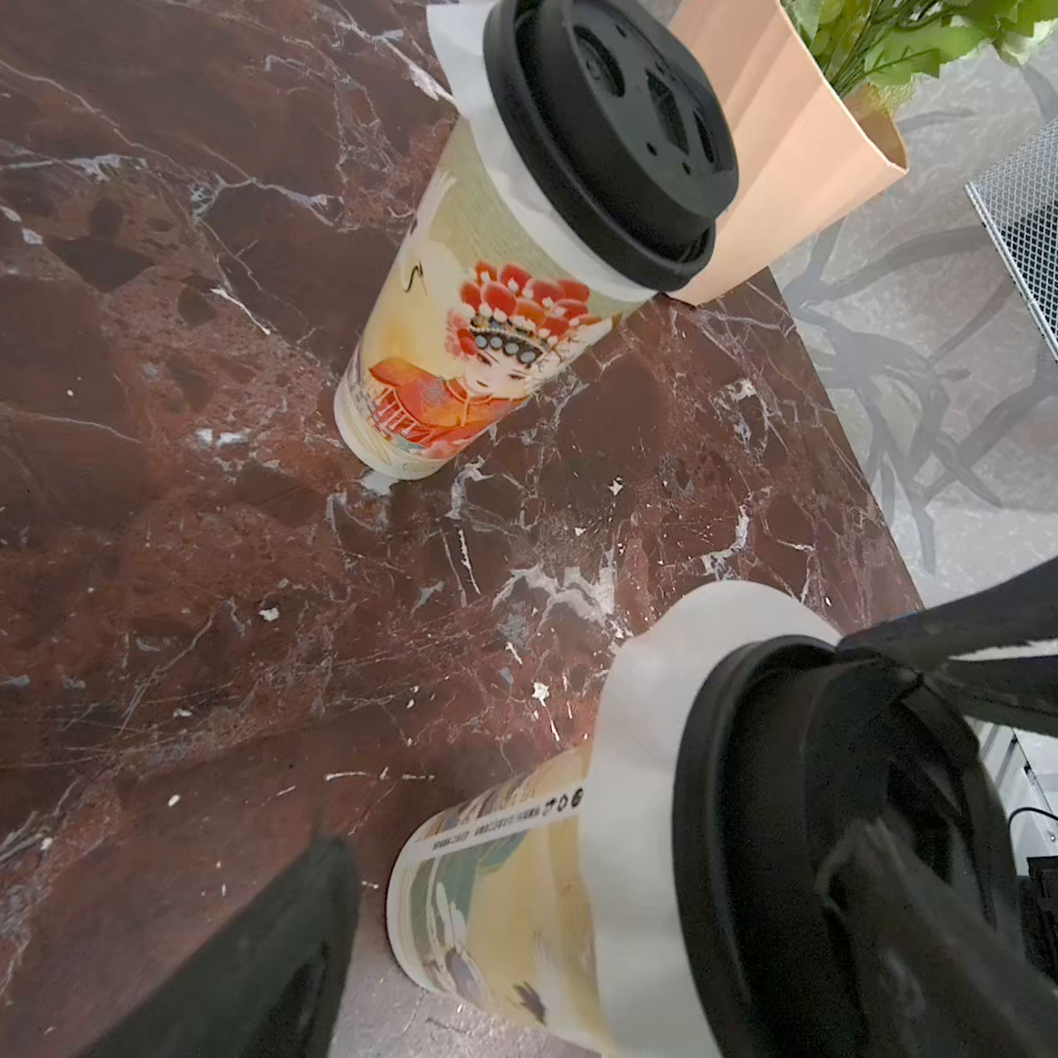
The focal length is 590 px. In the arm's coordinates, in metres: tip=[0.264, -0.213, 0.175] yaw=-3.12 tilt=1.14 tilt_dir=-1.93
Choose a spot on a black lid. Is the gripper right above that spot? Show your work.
Black lid: at (788, 825)
Where the gripper would land: (298, 884)
Error right in the picture: about 0.022 m
Error up in the picture: about 0.005 m
Picture right, in the arm's axes = (cos(yaw), sin(yaw)) = (cos(-3.12), sin(-3.12)) = (-1.000, -0.022)
Picture up, in the arm's axes = (-sin(yaw), cos(yaw)) = (0.022, -1.000)
Move = error right * picture right + error up * picture up = 0.022 * (-1.000, -0.022) + 0.005 * (0.022, -1.000) = (-0.022, -0.005) m
Target = tip + move = (0.264, -0.213) + (-0.022, -0.005) = (0.242, -0.218) m
Length of the move = sqrt((-0.022)^2 + (-0.005)^2) = 0.023 m
Lined up (within 0.02 m)? 0.023 >= 0.02, so no
